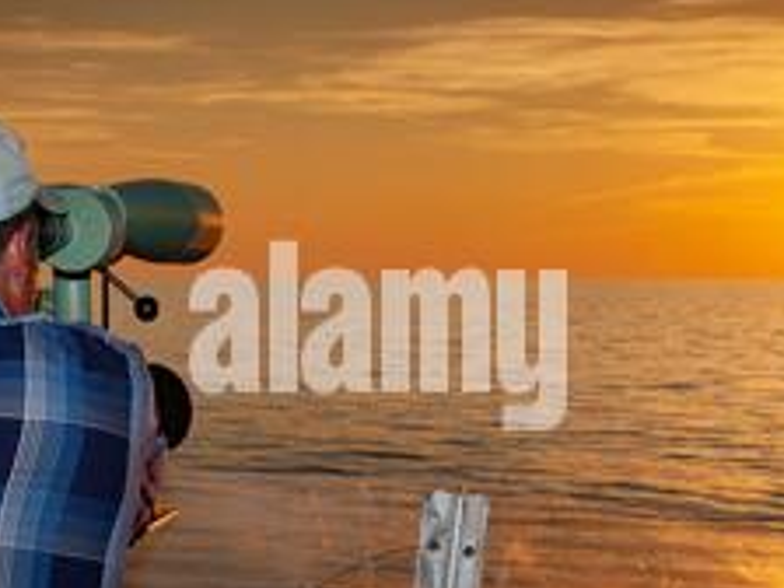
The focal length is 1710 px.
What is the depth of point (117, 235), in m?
2.852
